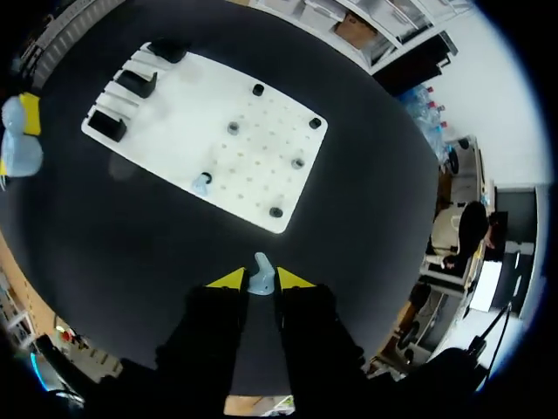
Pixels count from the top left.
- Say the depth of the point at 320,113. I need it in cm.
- I'd say 22.1 centimeters.
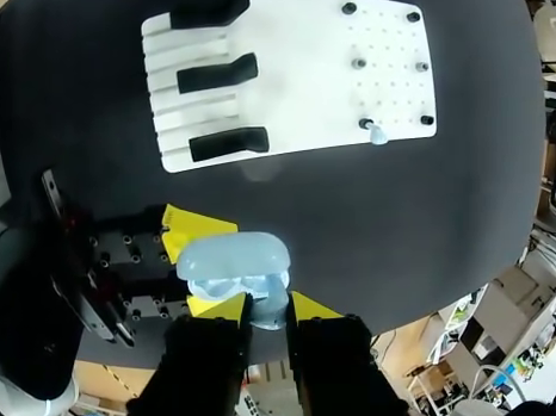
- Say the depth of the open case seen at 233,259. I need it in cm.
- I'd say 9.2 centimeters.
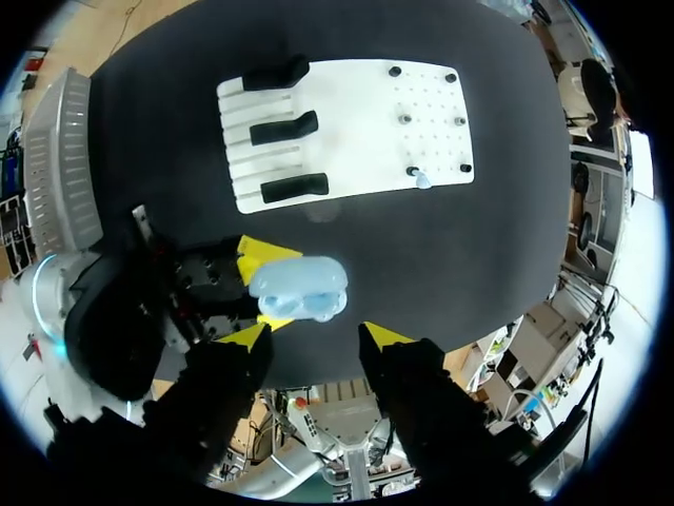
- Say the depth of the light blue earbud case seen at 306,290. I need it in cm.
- I'd say 10.1 centimeters.
